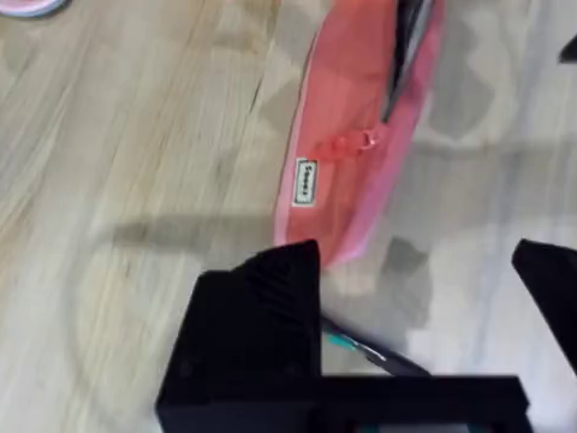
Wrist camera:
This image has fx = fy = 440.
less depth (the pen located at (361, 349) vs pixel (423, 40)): pixel (423, 40)
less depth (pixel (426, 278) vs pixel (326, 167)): pixel (326, 167)
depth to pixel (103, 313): 34.5 centimeters
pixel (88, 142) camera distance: 35.7 centimeters
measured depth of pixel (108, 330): 34.4 centimeters
